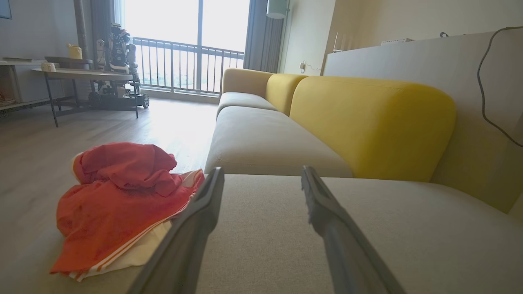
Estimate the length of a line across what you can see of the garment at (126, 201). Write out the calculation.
Actual span ≈ 18.0 cm
Opposite edges: (101, 272), (147, 145)
Apparent span = sqrt((147 - 101)^2 + (272 - 145)^2) = 135 px
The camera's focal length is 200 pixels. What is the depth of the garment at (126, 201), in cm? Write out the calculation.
Depth = focal length * actual span / apparent span = 200 * 18.0 / 135 = 26.7 cm
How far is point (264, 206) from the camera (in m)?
0.39
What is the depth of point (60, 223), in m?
0.26
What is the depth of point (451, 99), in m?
0.69
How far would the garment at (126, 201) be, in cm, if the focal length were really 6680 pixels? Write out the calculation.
Depth = focal length * actual span / apparent span = 6680 * 18.0 / 135 = 890.7 cm
